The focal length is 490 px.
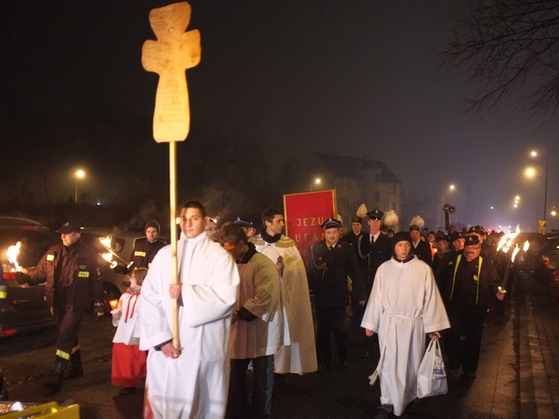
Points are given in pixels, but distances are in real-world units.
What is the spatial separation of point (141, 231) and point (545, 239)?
17825 mm

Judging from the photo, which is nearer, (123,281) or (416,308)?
(416,308)

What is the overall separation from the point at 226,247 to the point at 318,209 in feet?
12.7

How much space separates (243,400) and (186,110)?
2.88 metres

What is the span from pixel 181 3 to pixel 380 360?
3.99m

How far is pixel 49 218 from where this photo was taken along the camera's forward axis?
25.7m

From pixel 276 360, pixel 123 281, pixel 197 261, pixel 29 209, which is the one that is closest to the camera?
pixel 197 261

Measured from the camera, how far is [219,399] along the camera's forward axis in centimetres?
360

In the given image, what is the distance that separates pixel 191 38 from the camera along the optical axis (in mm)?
3810

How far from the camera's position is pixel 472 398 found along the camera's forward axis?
5970mm

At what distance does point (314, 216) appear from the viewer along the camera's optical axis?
8580mm

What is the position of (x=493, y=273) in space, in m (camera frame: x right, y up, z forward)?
(2.94, -0.88, 6.83)

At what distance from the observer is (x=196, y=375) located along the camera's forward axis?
3494 millimetres

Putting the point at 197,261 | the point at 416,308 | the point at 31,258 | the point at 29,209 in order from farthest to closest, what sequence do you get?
the point at 29,209 > the point at 31,258 > the point at 416,308 > the point at 197,261

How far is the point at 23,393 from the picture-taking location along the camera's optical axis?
18.2ft

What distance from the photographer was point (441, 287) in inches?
303

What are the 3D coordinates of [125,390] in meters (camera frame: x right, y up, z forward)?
(-1.77, -2.08, 5.58)

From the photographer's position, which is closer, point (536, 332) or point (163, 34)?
point (163, 34)

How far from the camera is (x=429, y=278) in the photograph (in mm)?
5158

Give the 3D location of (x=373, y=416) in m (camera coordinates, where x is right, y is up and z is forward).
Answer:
(0.99, -2.20, 5.22)

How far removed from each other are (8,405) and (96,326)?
24.1ft

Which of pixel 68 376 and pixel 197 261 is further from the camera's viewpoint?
pixel 68 376

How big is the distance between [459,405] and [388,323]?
1.50 metres
